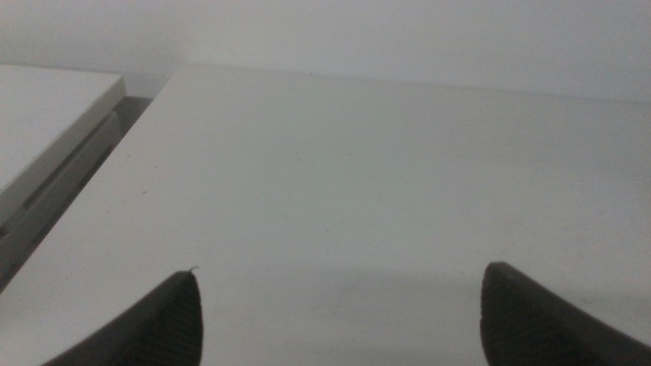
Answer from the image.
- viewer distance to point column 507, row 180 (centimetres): 44.7
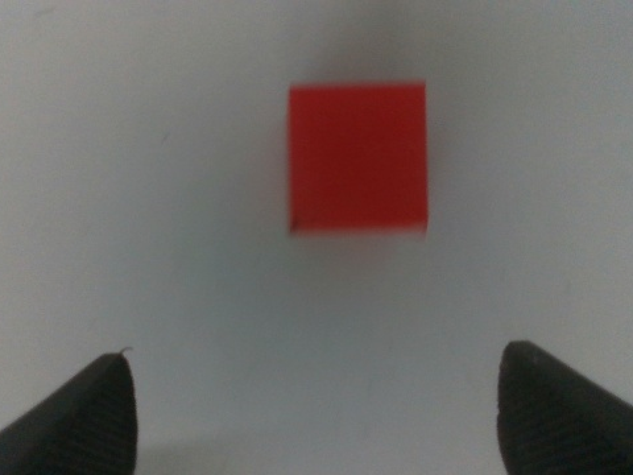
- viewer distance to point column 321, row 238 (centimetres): 26.5
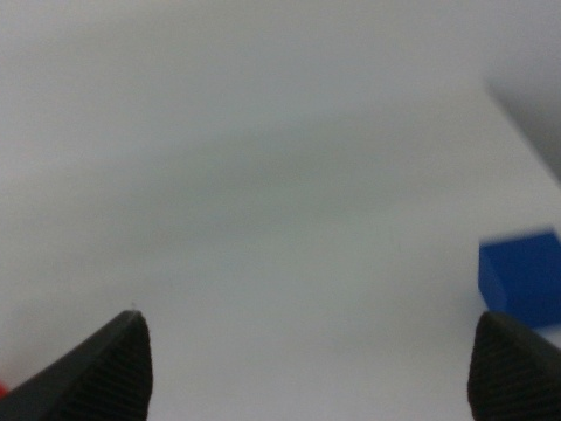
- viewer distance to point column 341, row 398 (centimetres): 35.8
